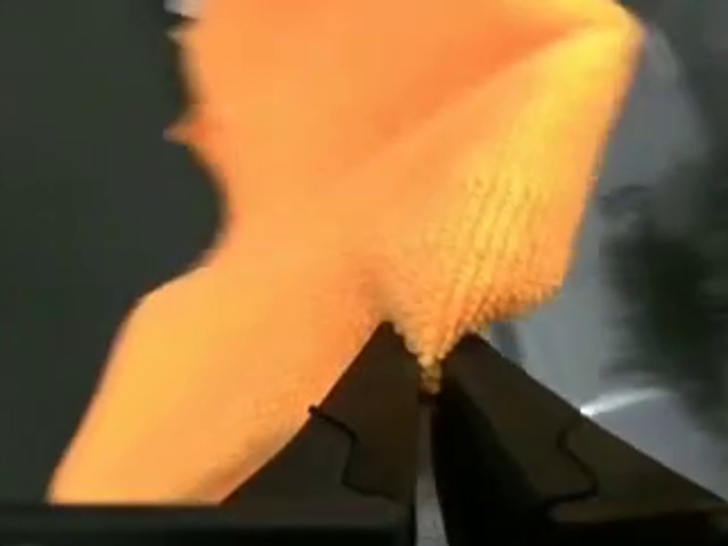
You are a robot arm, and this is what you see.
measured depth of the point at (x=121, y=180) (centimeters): 31.8
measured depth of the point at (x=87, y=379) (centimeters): 28.5
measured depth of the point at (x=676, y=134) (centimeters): 31.3
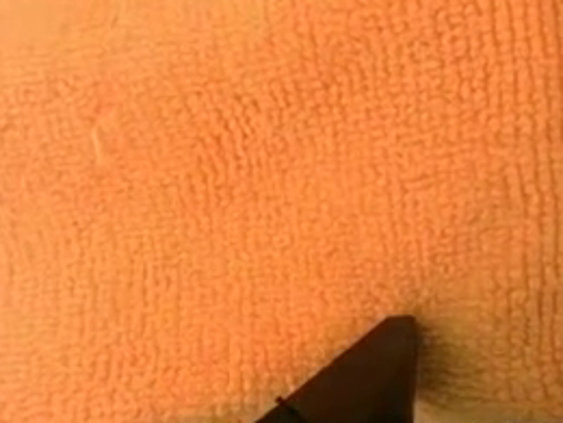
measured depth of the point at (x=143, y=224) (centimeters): 13.6
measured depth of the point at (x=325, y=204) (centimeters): 12.0
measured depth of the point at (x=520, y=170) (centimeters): 10.4
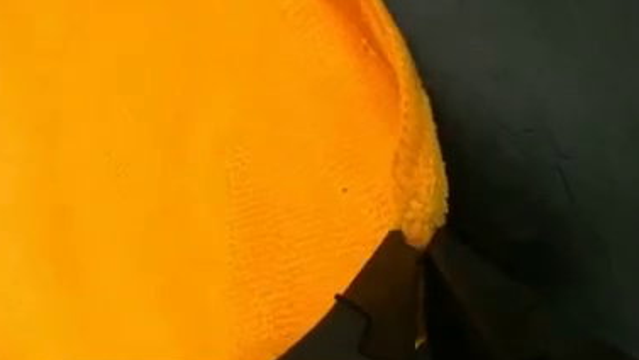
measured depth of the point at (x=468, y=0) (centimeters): 14.6
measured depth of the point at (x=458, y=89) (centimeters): 14.6
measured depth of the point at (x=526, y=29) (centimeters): 14.1
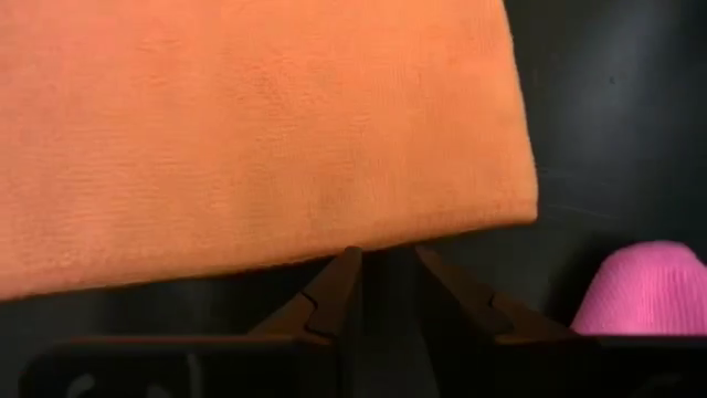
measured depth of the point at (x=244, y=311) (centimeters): 11.5
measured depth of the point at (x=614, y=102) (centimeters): 16.2
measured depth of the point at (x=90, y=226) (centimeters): 10.2
